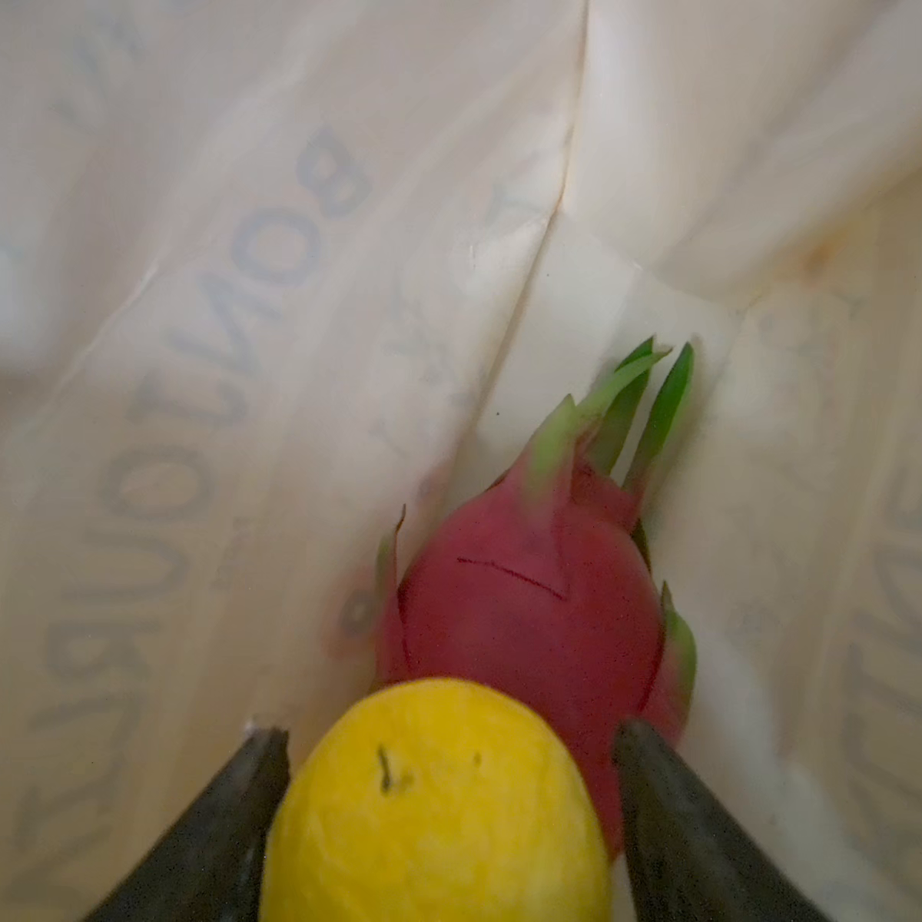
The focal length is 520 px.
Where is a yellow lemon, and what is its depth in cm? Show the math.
Position in the image: (436, 817)
Opposite edges: (283, 800), (589, 800)
Apparent size = 589 - 283 = 306 px
Real size: about 4.6 cm
Depth = focal length * real size / apparent size = 520 * 4.6 / 306 = 7.8 cm
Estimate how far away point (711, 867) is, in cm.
6.2
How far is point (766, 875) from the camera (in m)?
0.06
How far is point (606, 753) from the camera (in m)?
0.12
